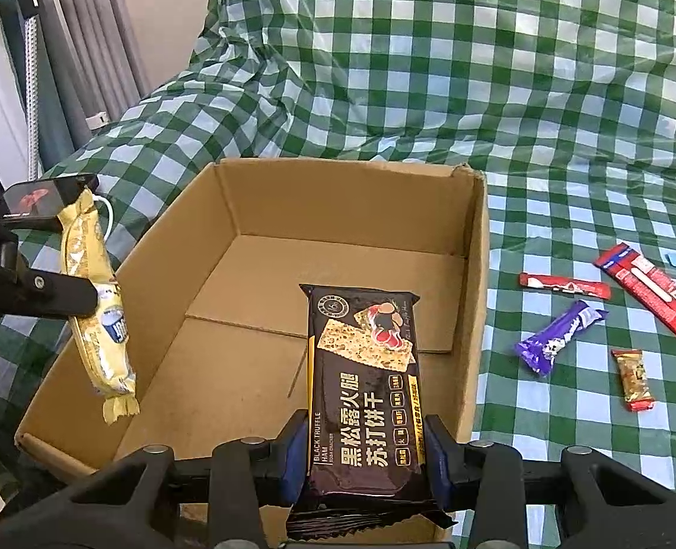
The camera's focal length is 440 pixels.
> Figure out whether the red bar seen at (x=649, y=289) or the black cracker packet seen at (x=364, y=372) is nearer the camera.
the black cracker packet
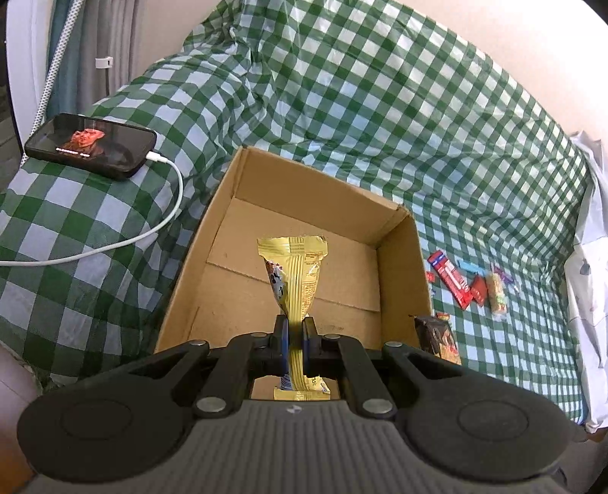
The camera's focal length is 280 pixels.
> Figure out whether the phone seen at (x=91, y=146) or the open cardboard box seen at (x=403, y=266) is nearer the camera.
the phone
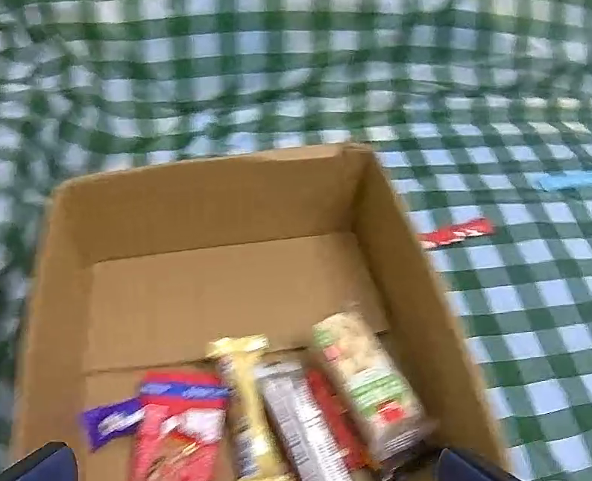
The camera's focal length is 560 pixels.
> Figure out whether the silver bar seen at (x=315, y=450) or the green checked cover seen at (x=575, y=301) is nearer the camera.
the silver bar
